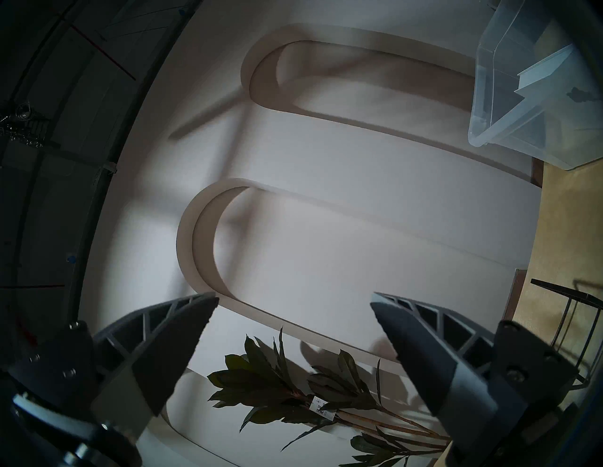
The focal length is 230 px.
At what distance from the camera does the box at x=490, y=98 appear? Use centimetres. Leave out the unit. 38.3
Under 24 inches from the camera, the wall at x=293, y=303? no
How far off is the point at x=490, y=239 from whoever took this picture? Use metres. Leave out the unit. 1.165
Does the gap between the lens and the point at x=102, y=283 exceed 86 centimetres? yes
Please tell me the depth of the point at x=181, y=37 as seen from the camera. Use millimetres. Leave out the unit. 1702
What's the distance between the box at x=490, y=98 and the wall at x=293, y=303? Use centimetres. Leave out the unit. 139.8
